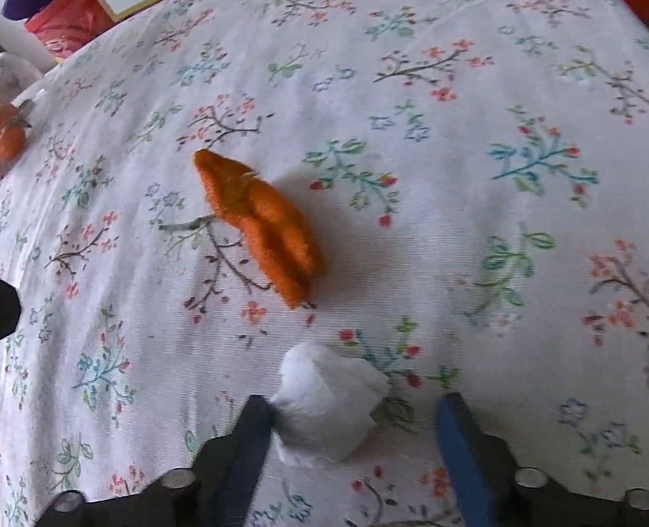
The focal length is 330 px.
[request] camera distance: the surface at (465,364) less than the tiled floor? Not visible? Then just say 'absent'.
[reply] absent
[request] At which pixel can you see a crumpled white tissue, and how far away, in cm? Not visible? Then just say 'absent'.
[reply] (328,408), 10.1 cm
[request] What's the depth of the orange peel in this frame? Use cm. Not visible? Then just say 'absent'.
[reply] around 13.2 cm
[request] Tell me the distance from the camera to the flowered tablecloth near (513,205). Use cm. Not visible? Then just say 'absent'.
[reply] around 12.7 cm
